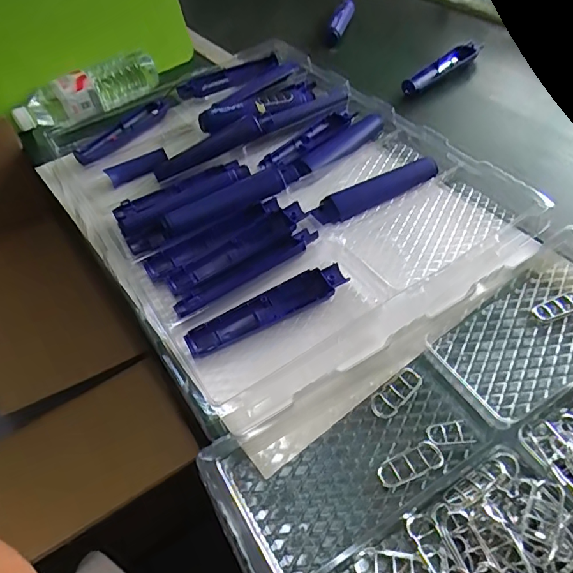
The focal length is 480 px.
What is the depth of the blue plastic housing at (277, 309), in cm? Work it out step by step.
Edge pixels: (187, 347), (342, 272)
Physical size ≈ 17.1 cm
Size in the image = sqrt((342 - 187)^2 + (347 - 272)^2) = 172 px
Distance from the camera = focal length * physical size / size in the image = 480 * 17.1 / 172 = 47.7 cm
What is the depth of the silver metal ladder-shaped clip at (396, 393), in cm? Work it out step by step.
Edge pixels: (374, 415), (417, 372)
Physical size ≈ 5.2 cm
Size in the image = sqrt((417 - 374)^2 + (415 - 372)^2) = 61 px
Distance from the camera = focal length * physical size / size in the image = 480 * 5.2 / 61 = 40.9 cm
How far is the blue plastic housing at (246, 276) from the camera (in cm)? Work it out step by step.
Edge pixels: (174, 310), (316, 231)
Physical size ≈ 17.2 cm
Size in the image = sqrt((316 - 174)^2 + (310 - 231)^2) = 162 px
Distance from the camera = focal length * physical size / size in the image = 480 * 17.2 / 162 = 51.0 cm
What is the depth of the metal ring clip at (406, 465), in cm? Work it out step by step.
Edge pixels: (378, 479), (440, 450)
Physical size ≈ 5.4 cm
Size in the image = sqrt((440 - 378)^2 + (479 - 450)^2) = 68 px
Distance from the camera = focal length * physical size / size in the image = 480 * 5.4 / 68 = 38.1 cm
